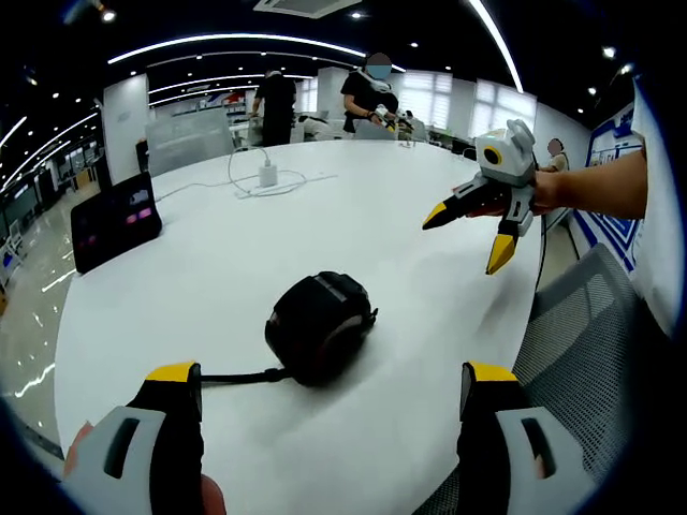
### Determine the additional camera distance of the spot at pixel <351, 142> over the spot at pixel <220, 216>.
0.84 m

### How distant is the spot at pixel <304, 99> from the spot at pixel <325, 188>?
6.87 m

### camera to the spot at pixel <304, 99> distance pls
5.50 m

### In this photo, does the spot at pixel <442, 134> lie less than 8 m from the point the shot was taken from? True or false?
true

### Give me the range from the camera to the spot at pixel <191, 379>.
0.07 m

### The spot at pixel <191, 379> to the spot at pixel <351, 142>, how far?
1.42 m

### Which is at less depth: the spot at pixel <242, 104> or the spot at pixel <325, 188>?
the spot at pixel <325, 188>

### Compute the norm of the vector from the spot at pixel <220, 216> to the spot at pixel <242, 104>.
6.85 m

